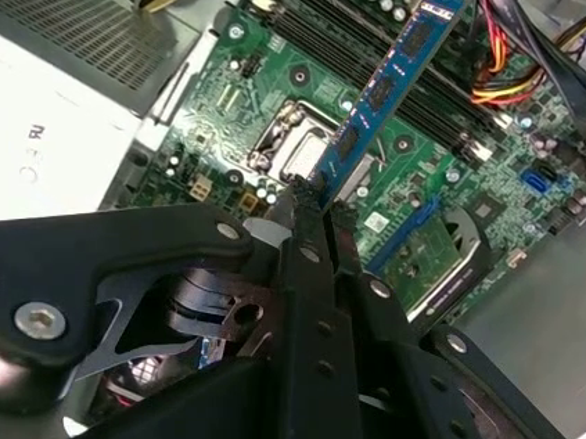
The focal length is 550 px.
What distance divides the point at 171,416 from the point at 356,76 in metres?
0.272

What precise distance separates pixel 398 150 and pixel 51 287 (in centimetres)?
28.6

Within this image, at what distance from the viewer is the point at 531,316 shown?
34.8 cm

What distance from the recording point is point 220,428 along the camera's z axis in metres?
0.071

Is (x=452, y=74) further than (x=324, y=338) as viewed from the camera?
Yes

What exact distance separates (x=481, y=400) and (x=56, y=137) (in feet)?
0.512

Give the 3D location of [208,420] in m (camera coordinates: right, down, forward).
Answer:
(-0.011, 0.027, 0.071)

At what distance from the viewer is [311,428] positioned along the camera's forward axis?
0.069 meters

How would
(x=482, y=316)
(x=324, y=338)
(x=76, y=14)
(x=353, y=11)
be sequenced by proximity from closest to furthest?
(x=324, y=338) → (x=76, y=14) → (x=353, y=11) → (x=482, y=316)

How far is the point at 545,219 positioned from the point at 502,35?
14.4 centimetres

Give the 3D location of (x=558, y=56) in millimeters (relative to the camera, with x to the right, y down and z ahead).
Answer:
(119, -73, 255)

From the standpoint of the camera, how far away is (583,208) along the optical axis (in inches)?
13.69

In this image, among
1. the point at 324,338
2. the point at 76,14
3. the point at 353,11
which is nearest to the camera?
the point at 324,338

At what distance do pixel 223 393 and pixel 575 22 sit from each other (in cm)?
28.8

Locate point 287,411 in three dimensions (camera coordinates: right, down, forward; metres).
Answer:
(-0.001, 0.025, 0.070)

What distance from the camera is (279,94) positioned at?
0.325 metres

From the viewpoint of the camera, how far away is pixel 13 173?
7.58 inches

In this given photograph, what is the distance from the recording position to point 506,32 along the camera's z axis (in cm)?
25.9

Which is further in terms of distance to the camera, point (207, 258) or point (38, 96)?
point (38, 96)

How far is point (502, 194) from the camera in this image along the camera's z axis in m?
0.354

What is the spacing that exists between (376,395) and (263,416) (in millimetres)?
30

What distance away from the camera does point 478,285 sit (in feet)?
1.262

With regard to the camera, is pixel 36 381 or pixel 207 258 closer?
pixel 36 381
